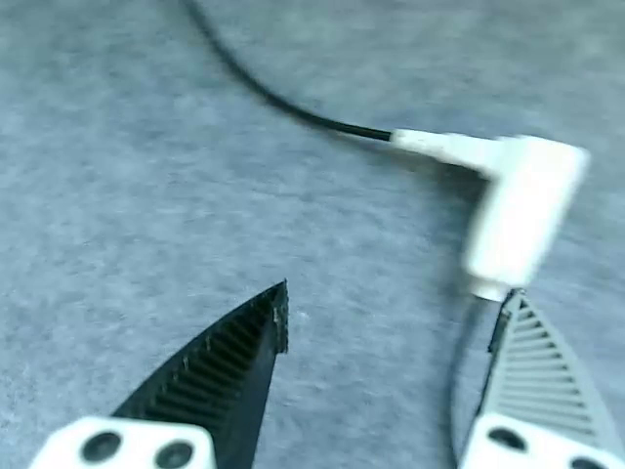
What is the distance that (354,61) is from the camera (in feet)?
0.578

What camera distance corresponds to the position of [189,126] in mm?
194

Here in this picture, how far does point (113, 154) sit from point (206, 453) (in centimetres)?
16.8

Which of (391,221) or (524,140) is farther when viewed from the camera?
(391,221)

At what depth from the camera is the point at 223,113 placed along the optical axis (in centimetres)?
19.0

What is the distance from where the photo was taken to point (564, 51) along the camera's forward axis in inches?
6.26

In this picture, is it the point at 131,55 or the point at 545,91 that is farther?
the point at 131,55

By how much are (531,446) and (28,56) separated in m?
0.251

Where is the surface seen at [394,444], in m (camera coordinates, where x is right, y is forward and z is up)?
(0.033, 0.185, -0.088)

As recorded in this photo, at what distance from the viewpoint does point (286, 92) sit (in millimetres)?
183

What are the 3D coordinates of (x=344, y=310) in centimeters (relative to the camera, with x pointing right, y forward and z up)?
(1.3, 18.4, -3.2)

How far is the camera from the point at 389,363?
182 mm

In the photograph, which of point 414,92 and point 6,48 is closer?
point 414,92

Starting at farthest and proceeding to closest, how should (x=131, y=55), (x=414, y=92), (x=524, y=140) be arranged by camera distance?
(x=131, y=55)
(x=414, y=92)
(x=524, y=140)

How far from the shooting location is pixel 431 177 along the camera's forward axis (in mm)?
173

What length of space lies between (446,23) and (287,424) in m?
0.176

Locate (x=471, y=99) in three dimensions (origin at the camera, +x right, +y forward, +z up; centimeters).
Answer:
(6.0, 16.7, 5.1)

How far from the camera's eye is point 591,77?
6.21 inches

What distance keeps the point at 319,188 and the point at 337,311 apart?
5.2cm

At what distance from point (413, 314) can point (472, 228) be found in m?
0.041

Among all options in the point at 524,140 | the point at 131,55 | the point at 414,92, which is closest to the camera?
the point at 524,140

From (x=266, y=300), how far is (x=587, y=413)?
0.256 feet

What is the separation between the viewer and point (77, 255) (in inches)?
8.31
